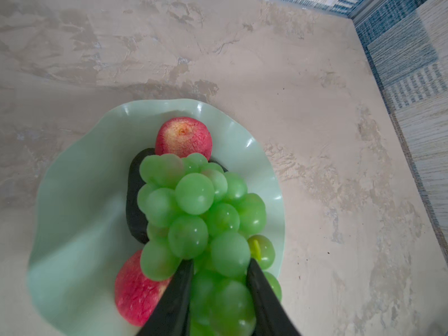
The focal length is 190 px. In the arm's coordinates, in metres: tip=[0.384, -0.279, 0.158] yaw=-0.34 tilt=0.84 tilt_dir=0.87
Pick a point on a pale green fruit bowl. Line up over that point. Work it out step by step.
Pale green fruit bowl: pixel (77, 233)
Going straight down, the gripper lands at: (217, 271)
Error right in the picture ≈ -0.084 m
Error up in the picture ≈ 0.016 m
Picture right, in the arm's axes = (cos(yaw), sin(yaw)) = (cos(-0.34), sin(-0.34)) = (0.943, -0.333)
Picture up, in the arm's axes = (-sin(yaw), cos(yaw)) = (0.333, 0.943)
Move = error right × picture right + error up × picture up = -0.084 × (0.943, -0.333) + 0.016 × (0.333, 0.943) = (-0.074, 0.043) m
Goal = tip + move = (0.384, -0.279) + (-0.074, 0.043) = (0.310, -0.236) m
Length of the move = √((-0.074)² + 0.043²) = 0.086 m
Lined up before the move (within 0.02 m)? 0.086 ≥ 0.02, so no
